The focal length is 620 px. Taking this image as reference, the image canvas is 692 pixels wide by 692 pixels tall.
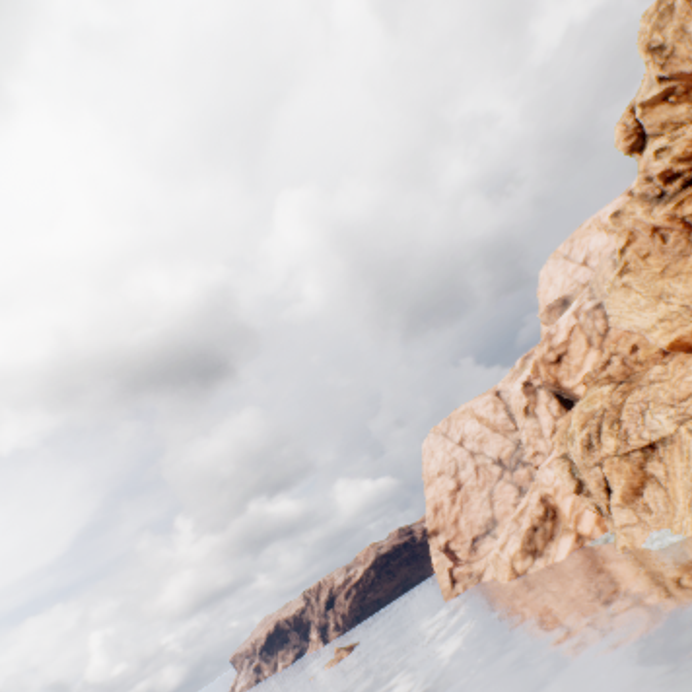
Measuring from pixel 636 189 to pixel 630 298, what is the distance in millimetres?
11194

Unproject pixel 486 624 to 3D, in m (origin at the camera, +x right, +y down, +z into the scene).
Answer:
(16.08, 32.53, 69.40)

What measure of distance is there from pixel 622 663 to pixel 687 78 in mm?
37928

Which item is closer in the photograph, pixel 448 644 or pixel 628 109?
pixel 628 109

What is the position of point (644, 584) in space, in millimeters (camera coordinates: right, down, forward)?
(23887, 19569, 49993)

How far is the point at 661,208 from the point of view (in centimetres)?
5742

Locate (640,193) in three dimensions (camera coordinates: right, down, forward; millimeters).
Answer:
(27113, -13493, 62797)

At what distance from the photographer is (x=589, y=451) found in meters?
69.8

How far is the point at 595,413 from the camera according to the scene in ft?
235

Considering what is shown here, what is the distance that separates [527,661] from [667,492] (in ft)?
76.3

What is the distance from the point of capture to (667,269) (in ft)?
209

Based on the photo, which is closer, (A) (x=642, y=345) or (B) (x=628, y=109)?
(B) (x=628, y=109)

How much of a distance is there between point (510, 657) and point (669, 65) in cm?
4590

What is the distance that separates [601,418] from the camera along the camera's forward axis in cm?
7075

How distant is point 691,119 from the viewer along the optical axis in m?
50.2

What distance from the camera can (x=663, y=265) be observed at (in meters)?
64.0

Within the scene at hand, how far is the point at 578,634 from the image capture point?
47.7m

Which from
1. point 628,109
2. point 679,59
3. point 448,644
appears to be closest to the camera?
point 679,59

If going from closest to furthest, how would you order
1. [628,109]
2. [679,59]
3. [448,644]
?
1. [679,59]
2. [628,109]
3. [448,644]

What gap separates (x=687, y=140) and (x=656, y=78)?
6.13 meters

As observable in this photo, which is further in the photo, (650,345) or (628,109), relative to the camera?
(650,345)

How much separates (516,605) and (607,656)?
102 ft

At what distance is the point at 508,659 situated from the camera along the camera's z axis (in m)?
52.2
